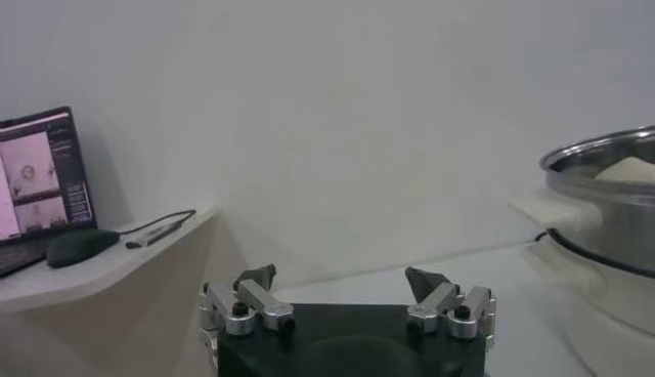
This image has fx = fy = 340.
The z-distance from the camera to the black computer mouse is 480 mm.
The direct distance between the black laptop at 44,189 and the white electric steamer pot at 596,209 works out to 888 mm.
